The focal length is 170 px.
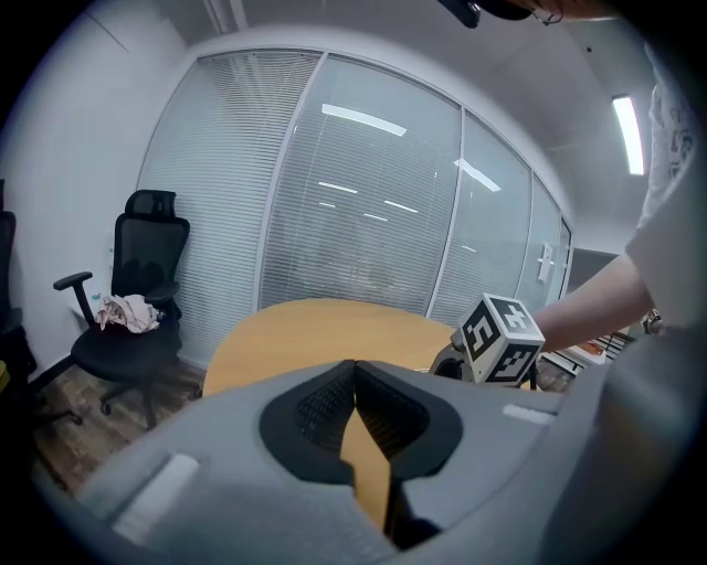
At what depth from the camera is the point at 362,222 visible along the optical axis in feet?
2.936

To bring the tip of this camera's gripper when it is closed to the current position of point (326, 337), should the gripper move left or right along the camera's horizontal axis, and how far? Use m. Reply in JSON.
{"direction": "left", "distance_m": 0.088}

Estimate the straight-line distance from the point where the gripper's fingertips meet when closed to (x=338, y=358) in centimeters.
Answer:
31.7

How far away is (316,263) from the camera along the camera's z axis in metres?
0.898

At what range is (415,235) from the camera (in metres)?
0.959

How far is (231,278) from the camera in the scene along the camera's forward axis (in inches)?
32.44

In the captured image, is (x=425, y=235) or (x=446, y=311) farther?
(x=446, y=311)

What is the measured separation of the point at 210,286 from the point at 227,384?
868mm

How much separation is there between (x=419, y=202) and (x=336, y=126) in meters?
0.663

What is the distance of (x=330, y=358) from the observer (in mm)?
384

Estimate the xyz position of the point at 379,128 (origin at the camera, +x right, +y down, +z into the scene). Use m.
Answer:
(0.156, -0.902, 0.789)

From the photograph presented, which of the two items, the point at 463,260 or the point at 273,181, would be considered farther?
the point at 463,260

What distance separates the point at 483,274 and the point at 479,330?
1302 mm

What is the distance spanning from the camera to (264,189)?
757 millimetres

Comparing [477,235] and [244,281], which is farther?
[477,235]

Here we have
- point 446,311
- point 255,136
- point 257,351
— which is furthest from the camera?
point 446,311

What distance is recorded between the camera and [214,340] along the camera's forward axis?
2.862 feet

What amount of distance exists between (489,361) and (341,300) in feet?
2.569

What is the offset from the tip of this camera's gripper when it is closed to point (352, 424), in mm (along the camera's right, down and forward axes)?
(-8, 178, 106)

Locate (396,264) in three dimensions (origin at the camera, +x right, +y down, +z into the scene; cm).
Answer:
(25.5, -8.9, 97.4)

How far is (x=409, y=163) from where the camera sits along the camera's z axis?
86.4cm

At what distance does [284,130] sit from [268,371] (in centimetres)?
110.4

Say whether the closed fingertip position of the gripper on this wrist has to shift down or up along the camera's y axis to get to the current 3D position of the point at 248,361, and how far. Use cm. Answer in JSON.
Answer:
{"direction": "down", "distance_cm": 11.9}

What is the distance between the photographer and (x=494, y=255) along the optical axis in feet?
3.635

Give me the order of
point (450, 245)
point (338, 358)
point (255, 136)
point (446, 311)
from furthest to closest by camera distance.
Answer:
point (446, 311) > point (450, 245) > point (255, 136) > point (338, 358)

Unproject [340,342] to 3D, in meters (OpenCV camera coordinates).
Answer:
(-0.036, 0.184, 0.465)

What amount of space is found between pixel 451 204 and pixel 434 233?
241 millimetres
